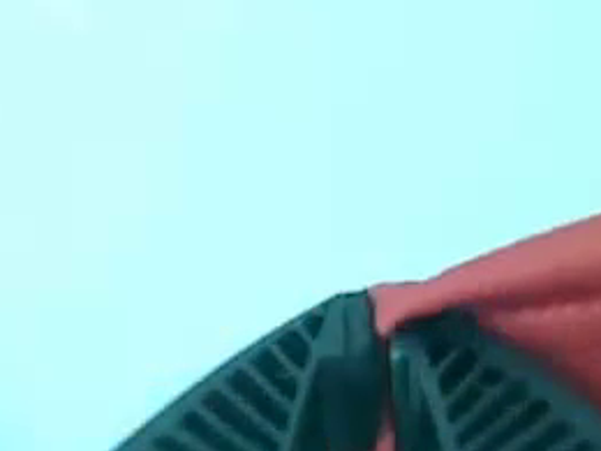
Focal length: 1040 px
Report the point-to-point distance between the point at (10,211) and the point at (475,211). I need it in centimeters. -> My estimate is 23.0cm.
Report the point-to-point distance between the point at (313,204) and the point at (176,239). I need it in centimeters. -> My estimate is 7.0cm.
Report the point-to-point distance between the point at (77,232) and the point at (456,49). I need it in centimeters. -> My estimate is 20.8cm.
